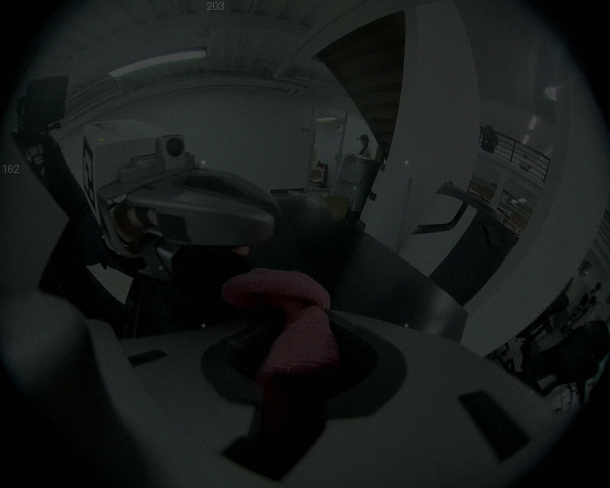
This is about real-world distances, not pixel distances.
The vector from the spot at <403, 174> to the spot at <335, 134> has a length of 3.21 metres.
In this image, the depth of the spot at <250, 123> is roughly 2.28 metres.
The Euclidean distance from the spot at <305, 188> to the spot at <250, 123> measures 2.01 metres.
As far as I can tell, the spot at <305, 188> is 3.68 metres from the camera.
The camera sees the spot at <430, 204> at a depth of 0.92 metres.
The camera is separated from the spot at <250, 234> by 0.08 metres.
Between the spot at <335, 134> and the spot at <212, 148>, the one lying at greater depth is the spot at <335, 134>.
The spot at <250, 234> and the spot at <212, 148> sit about 3.32 metres from each other.
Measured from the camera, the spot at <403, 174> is 0.84 metres away.
